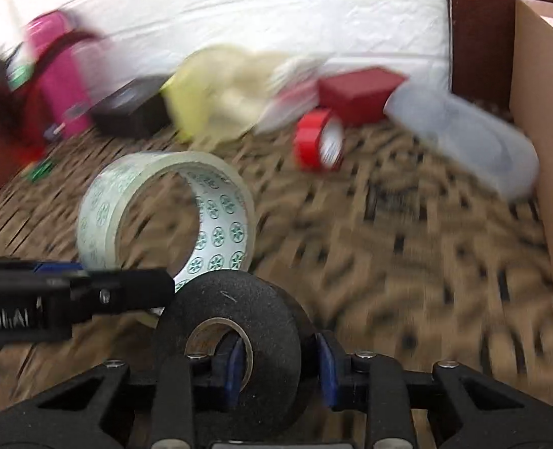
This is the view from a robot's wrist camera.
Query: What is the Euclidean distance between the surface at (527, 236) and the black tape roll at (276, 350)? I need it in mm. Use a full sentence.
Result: The real-world distance between the surface at (527, 236) and the black tape roll at (276, 350) is approximately 187 millimetres.
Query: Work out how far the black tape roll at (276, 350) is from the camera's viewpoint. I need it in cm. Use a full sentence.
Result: The depth of the black tape roll at (276, 350) is 11.9 centimetres.
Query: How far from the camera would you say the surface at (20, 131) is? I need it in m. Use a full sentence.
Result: Along the camera's viewing axis, the surface at (20, 131) is 0.376 metres out.
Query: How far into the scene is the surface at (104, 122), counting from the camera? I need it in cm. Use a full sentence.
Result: The distance between the lens and the surface at (104, 122) is 42.6 centimetres.
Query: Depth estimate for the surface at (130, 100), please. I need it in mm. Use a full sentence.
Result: From the viewpoint of this photo, the surface at (130, 100) is 414 millimetres away.
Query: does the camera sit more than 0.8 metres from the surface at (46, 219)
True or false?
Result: false
